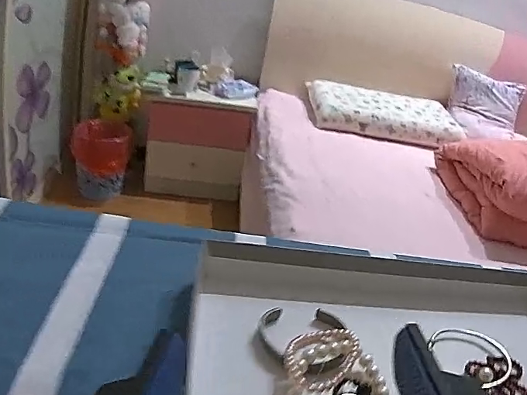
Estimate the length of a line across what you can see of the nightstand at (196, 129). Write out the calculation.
Physical span ~ 46.2 cm
Edge pixels: (188, 197), (201, 92)
Span in pixels = sqrt((201 - 188)**2 + (197 - 92)**2) = 106 px
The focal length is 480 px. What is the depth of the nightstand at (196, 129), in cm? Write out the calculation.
Distance from the camera = focal length * physical span / span in pixels = 480 * 46.2 / 106 = 209.2 cm
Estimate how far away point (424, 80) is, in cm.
220.5
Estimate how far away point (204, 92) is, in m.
1.97
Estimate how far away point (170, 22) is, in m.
2.04
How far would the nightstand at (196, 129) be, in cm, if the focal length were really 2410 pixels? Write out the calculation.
Distance from the camera = focal length * physical span / span in pixels = 2410 * 46.2 / 106 = 1050.4 cm
